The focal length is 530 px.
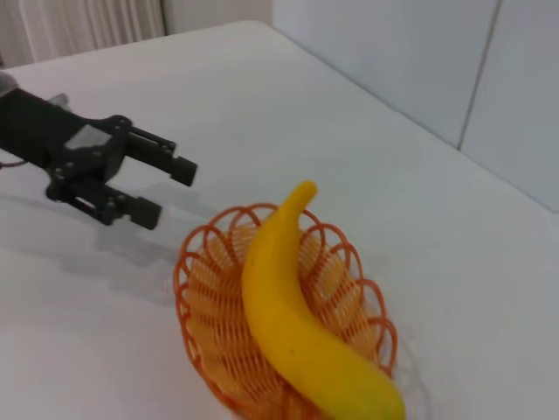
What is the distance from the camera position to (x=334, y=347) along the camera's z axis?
276 millimetres

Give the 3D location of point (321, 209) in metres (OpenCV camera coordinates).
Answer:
(0.032, -0.001, 0.451)

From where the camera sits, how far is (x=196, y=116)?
1.898 ft

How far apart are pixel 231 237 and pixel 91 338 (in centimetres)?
11.5

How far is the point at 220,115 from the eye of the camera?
0.581 metres

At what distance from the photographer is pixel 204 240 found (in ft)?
1.229

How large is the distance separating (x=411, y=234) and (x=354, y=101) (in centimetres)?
22.7

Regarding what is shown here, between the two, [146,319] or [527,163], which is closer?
[146,319]

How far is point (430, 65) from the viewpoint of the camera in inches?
20.40

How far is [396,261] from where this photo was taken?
40.2cm

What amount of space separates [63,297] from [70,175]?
10.0 centimetres

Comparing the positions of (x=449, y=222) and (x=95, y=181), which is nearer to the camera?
(x=95, y=181)

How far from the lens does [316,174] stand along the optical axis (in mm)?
492

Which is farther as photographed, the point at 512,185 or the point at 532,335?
the point at 512,185

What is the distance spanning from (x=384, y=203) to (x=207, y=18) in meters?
0.883

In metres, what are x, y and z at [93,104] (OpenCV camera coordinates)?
(-0.216, -0.120, 0.601)

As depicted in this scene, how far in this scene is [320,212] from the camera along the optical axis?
0.448 m
